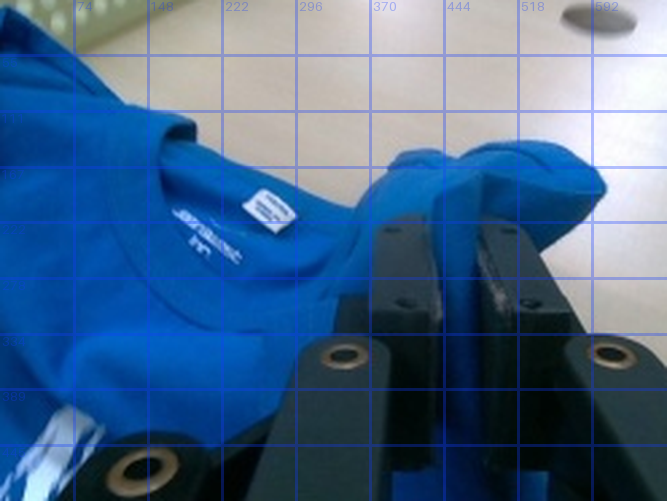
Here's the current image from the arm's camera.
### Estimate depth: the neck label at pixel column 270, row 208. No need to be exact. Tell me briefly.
Roughly 20 cm from the viewpoint.

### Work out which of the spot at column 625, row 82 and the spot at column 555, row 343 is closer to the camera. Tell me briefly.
Closer: the spot at column 555, row 343

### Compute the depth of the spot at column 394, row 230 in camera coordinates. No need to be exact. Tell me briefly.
Estimated at 11 cm.

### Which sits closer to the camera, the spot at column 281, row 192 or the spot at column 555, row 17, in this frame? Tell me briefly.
The spot at column 281, row 192 is nearer the lens.

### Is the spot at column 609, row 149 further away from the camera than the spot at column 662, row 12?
no

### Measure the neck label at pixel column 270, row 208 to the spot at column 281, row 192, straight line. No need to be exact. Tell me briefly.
Just about 1 cm.

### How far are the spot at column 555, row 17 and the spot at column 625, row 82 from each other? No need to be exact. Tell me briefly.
roughly 9 cm

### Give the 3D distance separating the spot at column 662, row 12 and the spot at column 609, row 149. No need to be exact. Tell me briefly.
I get 18 cm.

